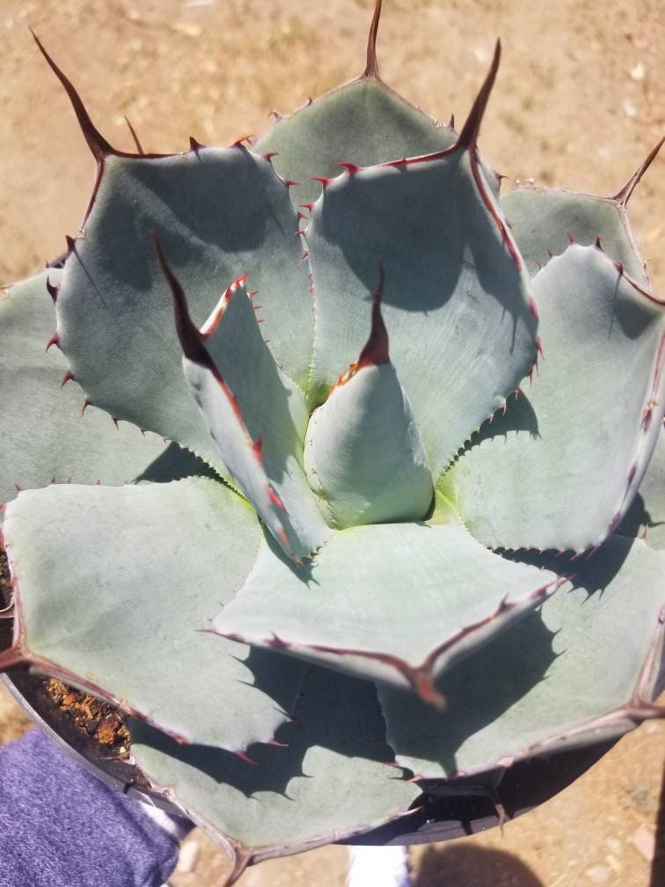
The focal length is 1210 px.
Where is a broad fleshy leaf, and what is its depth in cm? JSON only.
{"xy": [385, 602], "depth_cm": 39.3}
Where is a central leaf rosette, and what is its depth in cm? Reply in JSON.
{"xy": [368, 442], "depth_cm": 40.4}
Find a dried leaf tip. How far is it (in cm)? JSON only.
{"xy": [78, 110], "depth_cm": 39.2}
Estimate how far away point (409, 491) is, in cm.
42.9
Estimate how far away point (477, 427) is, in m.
0.44
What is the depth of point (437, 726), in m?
0.42
